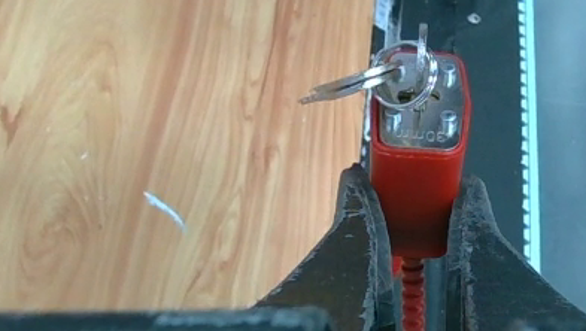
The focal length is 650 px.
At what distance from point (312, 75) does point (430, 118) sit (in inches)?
12.77

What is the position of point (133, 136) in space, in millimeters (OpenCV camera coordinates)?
(-91, -18, 407)

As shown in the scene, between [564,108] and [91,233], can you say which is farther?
[564,108]

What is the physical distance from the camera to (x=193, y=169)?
0.41 m

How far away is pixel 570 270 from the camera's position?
42.0 centimetres

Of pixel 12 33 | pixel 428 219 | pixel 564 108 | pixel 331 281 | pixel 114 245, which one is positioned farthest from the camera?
pixel 564 108

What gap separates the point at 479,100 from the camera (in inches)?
17.61

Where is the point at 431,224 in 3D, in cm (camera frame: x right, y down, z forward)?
(2.3, 1.0, 10.5)

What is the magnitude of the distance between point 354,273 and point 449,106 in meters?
0.04

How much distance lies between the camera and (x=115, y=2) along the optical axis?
0.43m

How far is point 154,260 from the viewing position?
0.39m

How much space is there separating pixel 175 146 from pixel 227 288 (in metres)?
0.09

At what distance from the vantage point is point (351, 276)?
0.286 ft

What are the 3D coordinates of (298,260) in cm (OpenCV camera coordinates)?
(0.5, 5.6, 39.8)

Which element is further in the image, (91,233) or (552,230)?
(552,230)

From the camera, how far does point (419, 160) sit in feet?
0.38

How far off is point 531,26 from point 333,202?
21.7cm

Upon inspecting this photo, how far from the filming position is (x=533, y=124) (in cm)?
45.0

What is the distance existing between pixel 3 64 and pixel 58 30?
0.118 ft

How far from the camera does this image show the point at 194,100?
41.9 centimetres

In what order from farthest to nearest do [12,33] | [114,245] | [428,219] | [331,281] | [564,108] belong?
[564,108], [12,33], [114,245], [428,219], [331,281]

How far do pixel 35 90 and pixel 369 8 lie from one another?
21.8 centimetres
